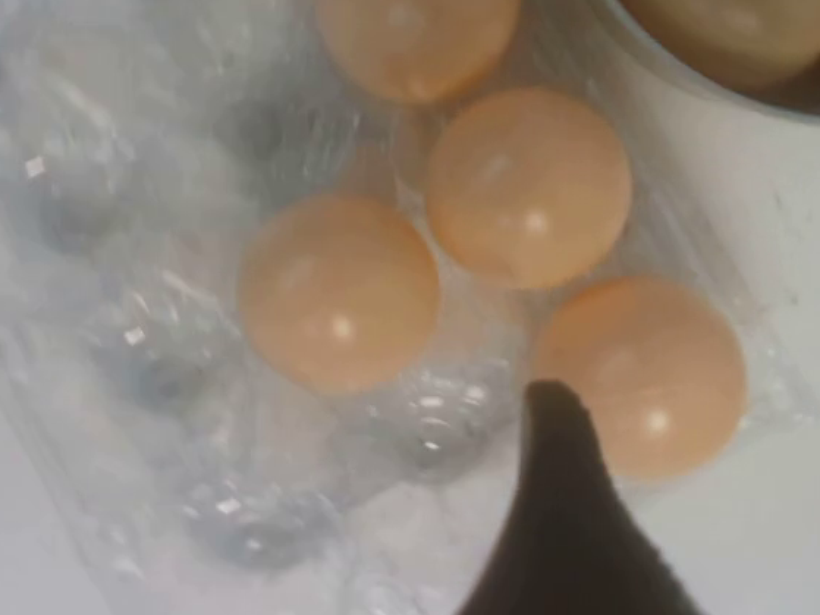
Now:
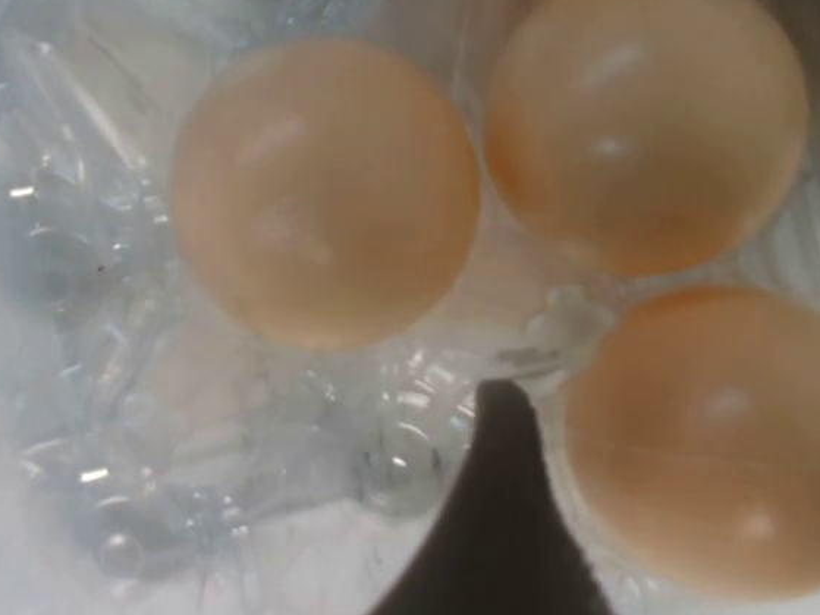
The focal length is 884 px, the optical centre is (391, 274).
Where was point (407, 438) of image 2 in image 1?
[434, 428]
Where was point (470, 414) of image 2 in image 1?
[473, 403]
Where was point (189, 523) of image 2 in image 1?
[300, 521]
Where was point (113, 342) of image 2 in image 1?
[220, 416]
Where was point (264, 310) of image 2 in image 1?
[323, 376]
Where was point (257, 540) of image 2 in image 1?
[351, 523]
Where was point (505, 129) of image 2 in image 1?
[436, 229]
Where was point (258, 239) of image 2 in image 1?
[309, 337]
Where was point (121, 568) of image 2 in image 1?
[265, 566]
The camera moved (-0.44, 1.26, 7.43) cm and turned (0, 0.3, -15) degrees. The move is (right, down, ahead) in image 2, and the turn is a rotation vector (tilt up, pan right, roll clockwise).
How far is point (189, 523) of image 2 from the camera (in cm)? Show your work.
Same point in image 1: (300, 521)
Lens distortion: small
Corrected for the turn = (300, 521) rotated by (0, -0.3, 15) degrees = (234, 489)
Parallax in x = 234 - 189 = 45 px
Pixels from centre = 234 - 391 = -157 px
Depth = (focal length · move right - pixels from centre · move ahead) / parallax = (884 · (-0.44) - (-157) · 7.43) / 45 = (-388.96 - (-1166.51)) / 45 = 777.55 / 45 = 17.3 cm
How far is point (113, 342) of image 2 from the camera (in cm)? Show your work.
Same point in image 1: (220, 416)
Lens distortion: small
Corrected for the turn = (220, 416) rotated by (0, -0.3, 15) degrees = (184, 366)
Parallax in x = 184 - 113 = 71 px
Pixels from centre = 184 - 391 = -207 px
Depth = (focal length · move right - pixels from centre · move ahead) / parallax = (884 · (-0.44) - (-207) · 7.43) / 71 = (-388.96 - (-1538.01)) / 71 = 1149.05 / 71 = 16.2 cm
